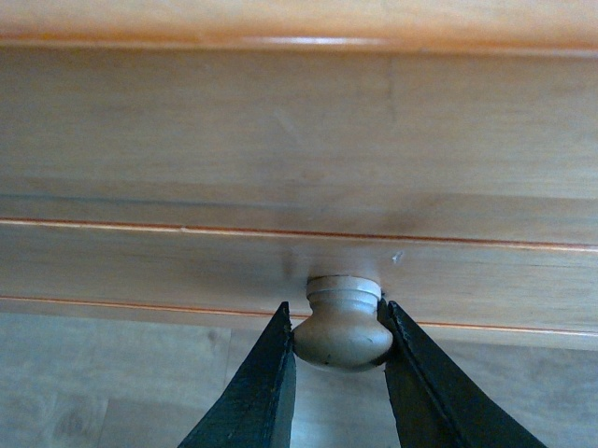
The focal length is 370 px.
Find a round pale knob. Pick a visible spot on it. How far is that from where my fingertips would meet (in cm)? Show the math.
Where the fingertips would meet: at (328, 312), depth ≈ 10.0 cm
Round pale knob: at (343, 336), depth ≈ 8.2 cm
Forward = object depth − fingertip depth = 8.2 − 10.0 = -1.8 cm
Right of the fingertips ≈ 0.2 cm
Down from the fingertips ≈ 0.1 cm
Total distance = √(forward² + right² + down²) = √((-1.8)² + 0.2² + 0.1²) = 1.8 cm
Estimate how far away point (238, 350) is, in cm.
43.2
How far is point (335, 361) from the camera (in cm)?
8.3
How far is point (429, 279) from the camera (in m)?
0.089
